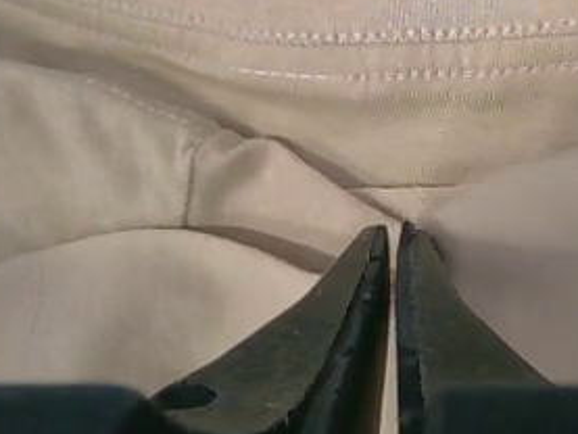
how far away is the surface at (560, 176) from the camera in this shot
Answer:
around 14.8 centimetres
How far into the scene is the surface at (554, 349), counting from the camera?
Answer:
around 15.9 centimetres
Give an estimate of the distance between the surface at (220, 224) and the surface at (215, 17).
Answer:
around 4.4 centimetres
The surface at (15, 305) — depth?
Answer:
around 21.0 centimetres
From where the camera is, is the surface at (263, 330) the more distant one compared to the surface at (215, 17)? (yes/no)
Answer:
no
